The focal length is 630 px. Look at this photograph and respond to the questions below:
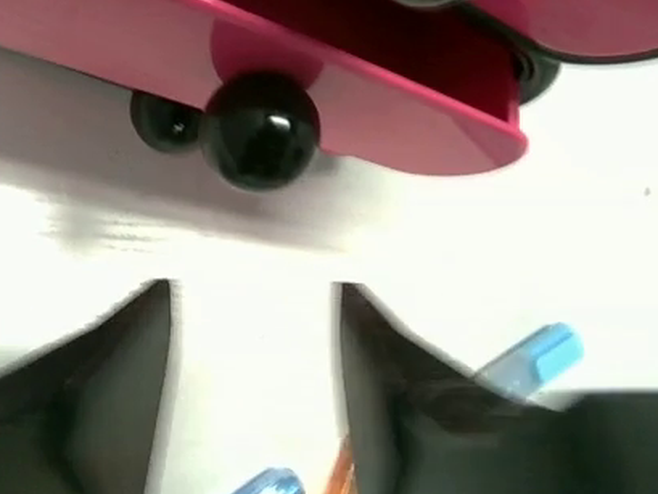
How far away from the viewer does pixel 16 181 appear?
8.17 inches

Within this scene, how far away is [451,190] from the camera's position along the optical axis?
339 millimetres

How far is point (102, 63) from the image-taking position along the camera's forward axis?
0.15m

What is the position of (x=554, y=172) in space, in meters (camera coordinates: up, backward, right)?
(0.045, -0.396, 0.137)

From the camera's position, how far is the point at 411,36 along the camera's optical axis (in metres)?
0.19

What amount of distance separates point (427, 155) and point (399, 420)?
138 millimetres

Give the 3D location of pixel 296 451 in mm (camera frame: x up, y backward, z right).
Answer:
(-84, -263, -14)

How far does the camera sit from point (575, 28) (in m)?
0.17

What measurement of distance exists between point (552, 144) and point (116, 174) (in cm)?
27.8

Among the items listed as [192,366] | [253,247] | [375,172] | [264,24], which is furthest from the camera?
[375,172]

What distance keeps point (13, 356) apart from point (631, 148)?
1.374ft

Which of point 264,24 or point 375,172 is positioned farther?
point 375,172

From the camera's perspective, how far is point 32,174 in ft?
0.69

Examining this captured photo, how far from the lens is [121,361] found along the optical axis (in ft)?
0.33

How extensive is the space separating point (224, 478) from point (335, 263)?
103 mm

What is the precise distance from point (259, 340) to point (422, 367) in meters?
0.17

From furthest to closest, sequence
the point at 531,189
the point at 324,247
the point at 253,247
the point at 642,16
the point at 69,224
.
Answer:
the point at 531,189 > the point at 324,247 > the point at 253,247 > the point at 69,224 > the point at 642,16

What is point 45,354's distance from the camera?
0.09m

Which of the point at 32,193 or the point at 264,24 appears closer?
the point at 264,24

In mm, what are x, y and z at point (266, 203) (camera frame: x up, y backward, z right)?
(19, -268, -27)

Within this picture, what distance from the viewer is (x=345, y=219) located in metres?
0.29

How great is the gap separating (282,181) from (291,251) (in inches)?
4.69

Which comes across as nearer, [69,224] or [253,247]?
[69,224]
